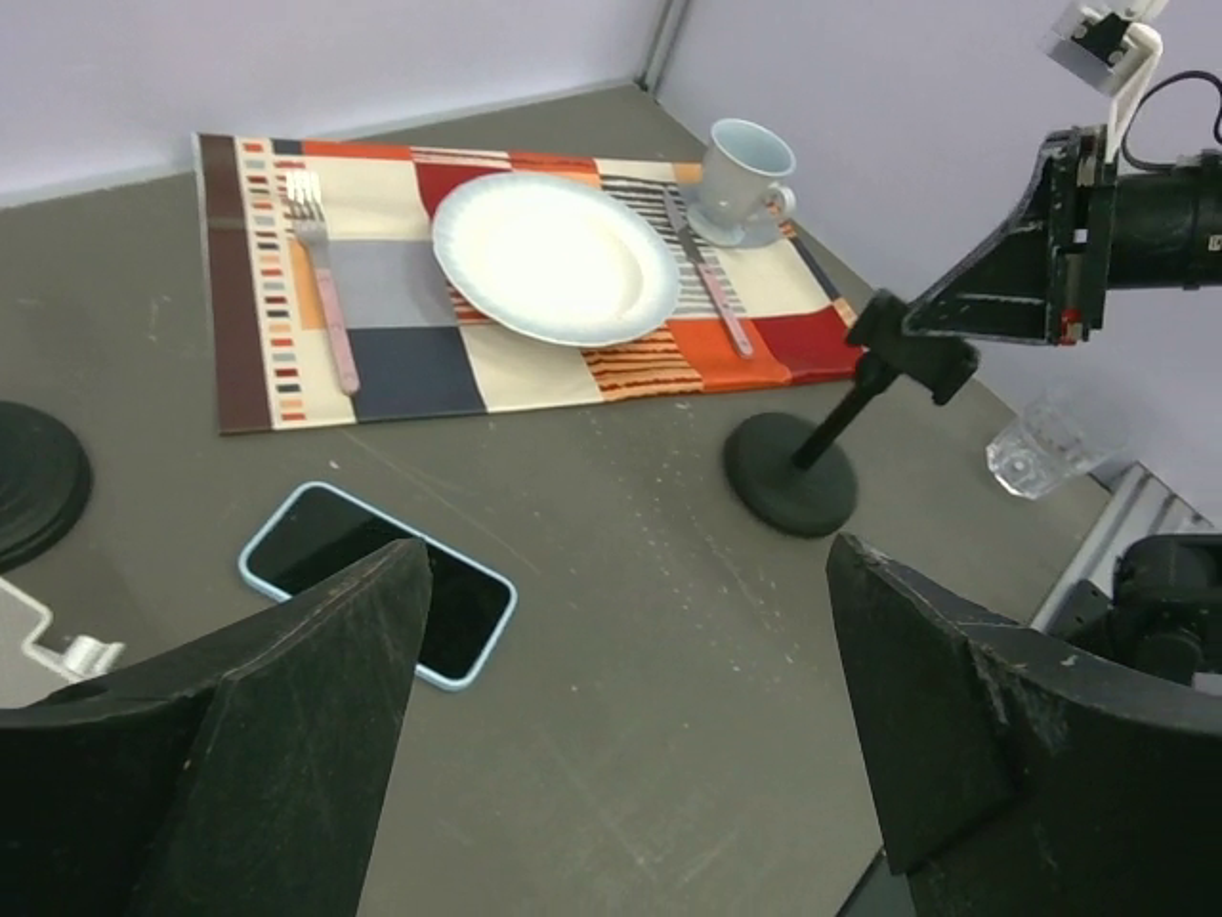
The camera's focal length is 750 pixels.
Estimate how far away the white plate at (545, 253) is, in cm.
60.9
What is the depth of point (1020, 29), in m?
0.676
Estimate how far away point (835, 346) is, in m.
0.698
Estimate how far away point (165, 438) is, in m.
0.459
